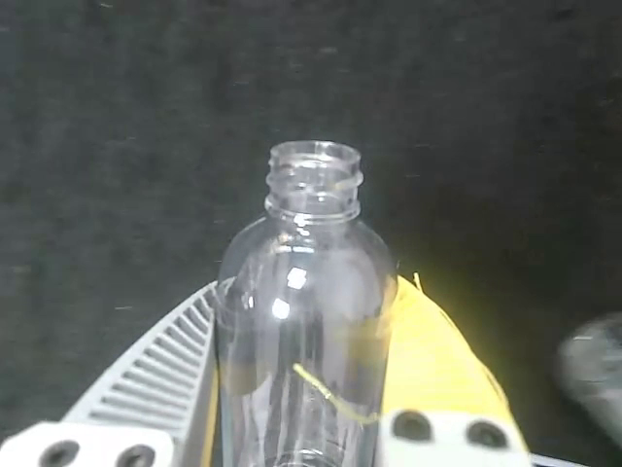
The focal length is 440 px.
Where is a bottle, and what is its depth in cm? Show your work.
Location: (305, 289)
Edges: (216, 304), (391, 304)
Apparent size = 391 - 216 = 175 px
True size ~ 4.2 cm
Depth = focal length * true size / apparent size = 440 * 4.2 / 175 = 10.6 cm
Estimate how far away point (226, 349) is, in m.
0.10
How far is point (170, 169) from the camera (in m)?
0.18
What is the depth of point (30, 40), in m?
0.18
